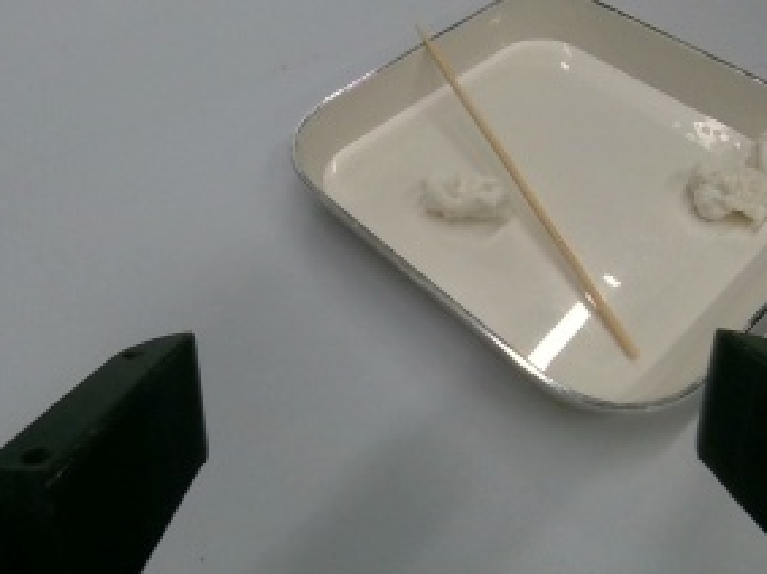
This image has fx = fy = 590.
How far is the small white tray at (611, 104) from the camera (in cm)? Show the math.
Actual size ≈ 15.0 cm
Edges: (442, 48), (763, 314)
Size in pixels = √((763 − 442)² + (314 − 48)²) = 417 px
Distance from the camera = focal length × actual size / size in pixels = 590 × 15.0 / 417 = 21.2 cm
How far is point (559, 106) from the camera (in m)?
0.228
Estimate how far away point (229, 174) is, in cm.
21.5
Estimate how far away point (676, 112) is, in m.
0.226
